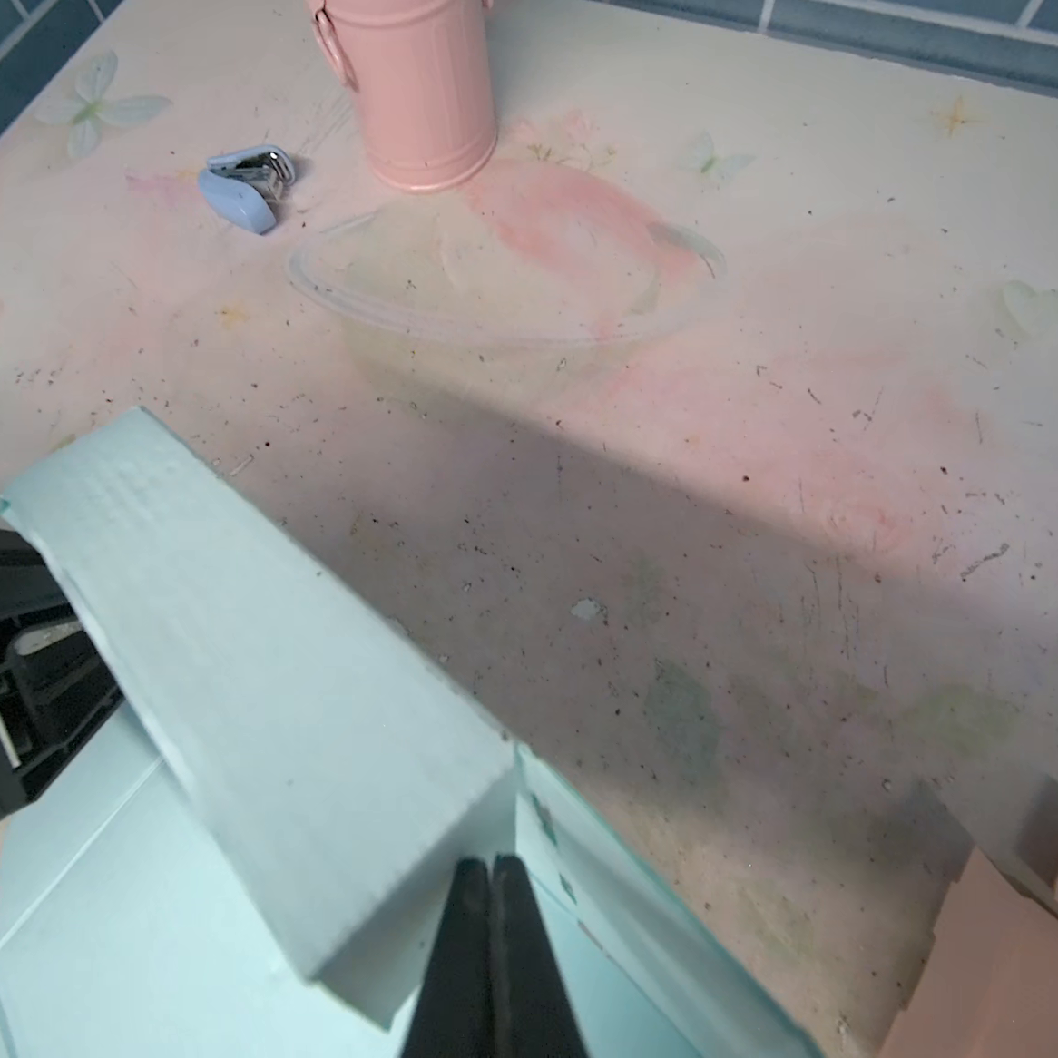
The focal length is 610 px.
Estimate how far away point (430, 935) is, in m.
0.090
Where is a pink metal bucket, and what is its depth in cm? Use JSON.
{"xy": [405, 31], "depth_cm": 32.8}
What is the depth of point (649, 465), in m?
0.331
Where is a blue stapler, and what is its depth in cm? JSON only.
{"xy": [247, 179], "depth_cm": 41.1}
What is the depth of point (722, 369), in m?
0.345
